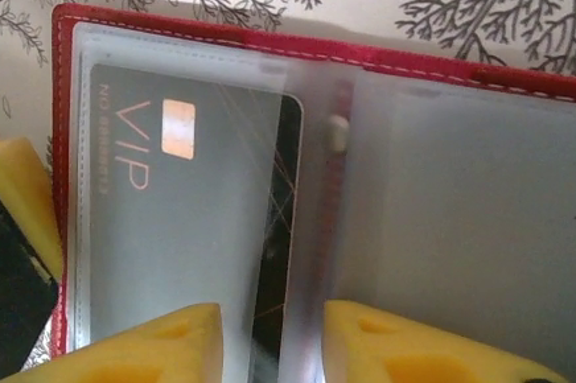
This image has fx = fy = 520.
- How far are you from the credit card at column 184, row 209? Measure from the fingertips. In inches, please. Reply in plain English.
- Distance is 1.4in.
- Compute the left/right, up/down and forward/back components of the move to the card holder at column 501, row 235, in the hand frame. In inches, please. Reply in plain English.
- 1.4in to the right, 0.9in up and 0.2in back, gripper frame.
